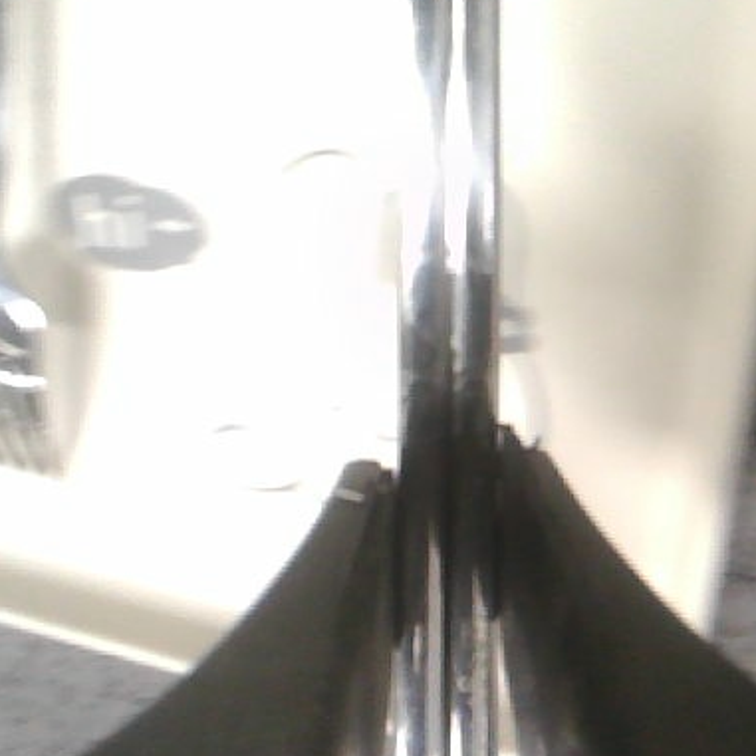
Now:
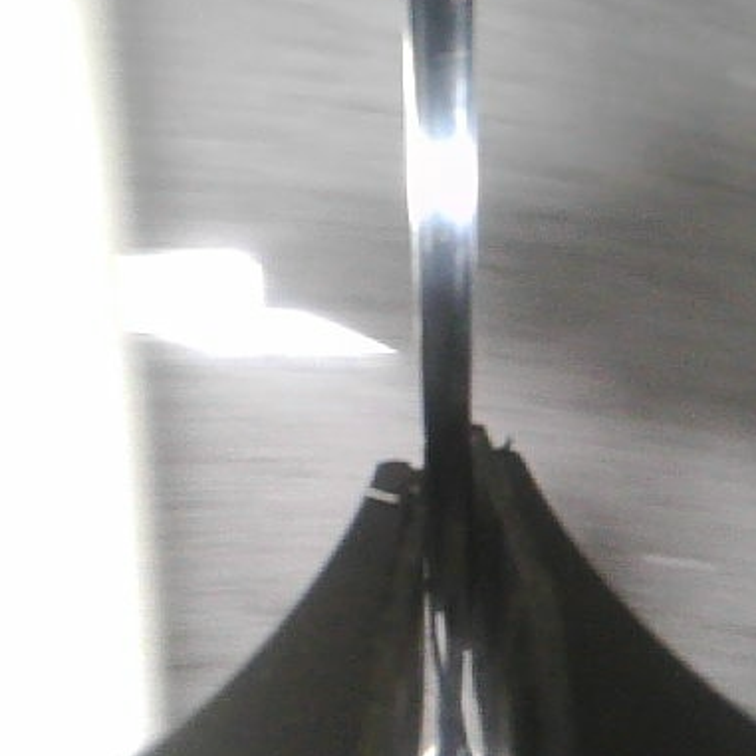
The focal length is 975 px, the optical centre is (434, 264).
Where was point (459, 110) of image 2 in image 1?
moved
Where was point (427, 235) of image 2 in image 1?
moved
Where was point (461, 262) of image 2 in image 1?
moved
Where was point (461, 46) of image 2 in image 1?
moved
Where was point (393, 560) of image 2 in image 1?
on the gripper
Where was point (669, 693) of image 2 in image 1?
on the gripper
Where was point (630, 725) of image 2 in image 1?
on the gripper
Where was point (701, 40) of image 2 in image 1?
out of view
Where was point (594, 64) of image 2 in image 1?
out of view
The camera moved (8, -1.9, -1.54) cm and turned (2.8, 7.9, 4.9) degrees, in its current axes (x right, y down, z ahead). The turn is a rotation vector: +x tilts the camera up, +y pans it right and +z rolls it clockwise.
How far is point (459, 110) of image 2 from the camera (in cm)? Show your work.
Same point in image 1: it moved, so can't triangulate
Depth by eye ≈ 8.5 cm
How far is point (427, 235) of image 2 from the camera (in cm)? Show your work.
Same point in image 1: it moved, so can't triangulate
Depth by eye ≈ 9.4 cm
